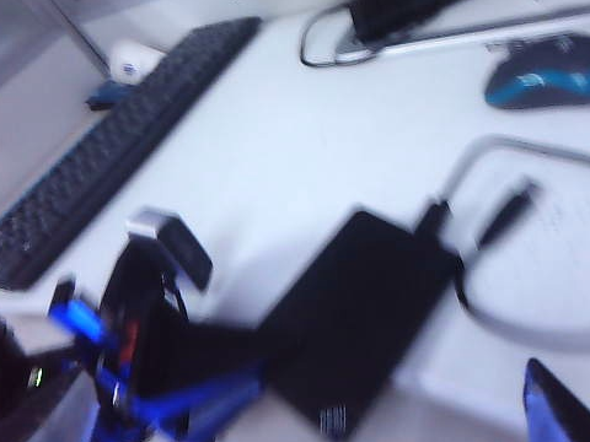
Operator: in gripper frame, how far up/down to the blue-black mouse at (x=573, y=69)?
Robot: down by 6.4 cm
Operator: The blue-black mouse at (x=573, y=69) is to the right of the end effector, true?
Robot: yes
